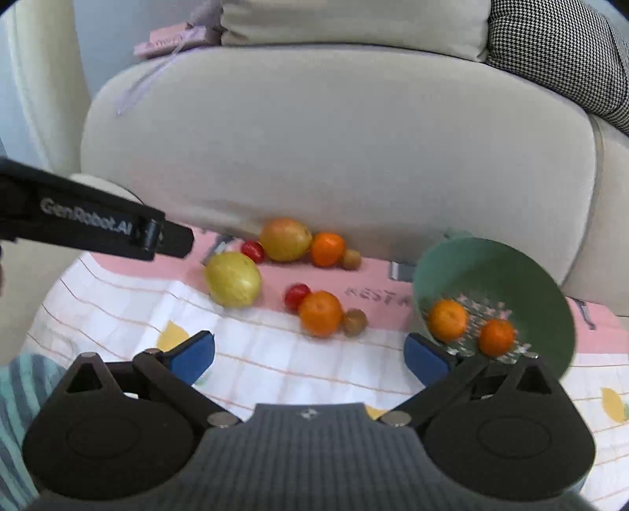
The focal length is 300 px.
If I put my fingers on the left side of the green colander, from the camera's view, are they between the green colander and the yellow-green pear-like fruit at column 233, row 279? Yes.
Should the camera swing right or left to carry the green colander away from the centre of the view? Left.
